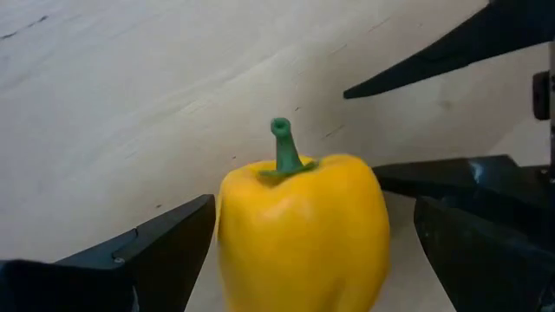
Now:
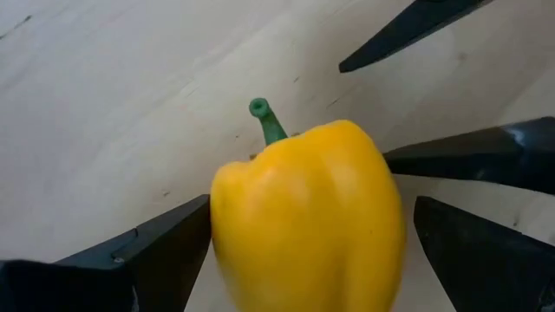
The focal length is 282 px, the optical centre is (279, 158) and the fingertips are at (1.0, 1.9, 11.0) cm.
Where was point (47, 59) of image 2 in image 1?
[54, 62]
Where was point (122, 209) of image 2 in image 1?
[115, 212]
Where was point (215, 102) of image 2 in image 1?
[217, 120]
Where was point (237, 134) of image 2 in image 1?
[235, 155]
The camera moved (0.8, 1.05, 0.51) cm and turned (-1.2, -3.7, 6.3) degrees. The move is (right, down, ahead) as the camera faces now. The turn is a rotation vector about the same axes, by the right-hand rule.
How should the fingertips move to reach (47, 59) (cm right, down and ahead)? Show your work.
Match in image 1: (54, 62)
Lens distortion: small
With the camera's turn undone = (54, 62) rotated by (1.2, 3.7, -6.3) degrees = (72, 84)
Parallax in x = 72 - 47 = 25 px
Pixels from centre = 72 - 279 = -207 px
Depth = (focal length * move right - pixels from centre * move ahead) / parallax = (282 * 0.8 - (-207) * 0.51) / 25 = (225.6 - (-105.57)) / 25 = 331.17 / 25 = 13.2 cm
Right of the camera ~ -11.0 cm
Down from the camera ~ -4.8 cm
From the fingertips = (right, down, depth) - fingertips = (-11.0, -4.8, 13.2) - (1.0, 1.9, 11.0) = (-12.0, -6.7, 2.2) cm
If I closed now, would that point be between the fingertips? no
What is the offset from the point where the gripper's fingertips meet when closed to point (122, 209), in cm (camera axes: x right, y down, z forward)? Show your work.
Match in image 1: (115, 212)
Lens distortion: small
With the camera's turn undone = (115, 212) rotated by (1.2, 3.7, -6.3) degrees = (145, 220)
Parallax in x = 145 - 122 = 23 px
Pixels from centre = 145 - 279 = -134 px
Depth = (focal length * move right - pixels from centre * move ahead) / parallax = (282 * 0.8 - (-134) * 0.51) / 23 = (225.6 - (-68.34)) / 23 = 293.94 / 23 = 12.8 cm
Right of the camera = (x - centre x) * depth / focal length = (122 - 279) * 12.8 / 282 = -7.1 cm
Down from the camera = (y - centre y) * depth / focal length = (209 - 158) * 12.8 / 282 = 2.3 cm
From the fingertips = (right, down, depth) - fingertips = (-7.1, 2.3, 12.8) - (1.0, 1.9, 11.0) = (-8.1, 0.4, 1.8) cm
If I closed now, would that point be between the fingertips? no
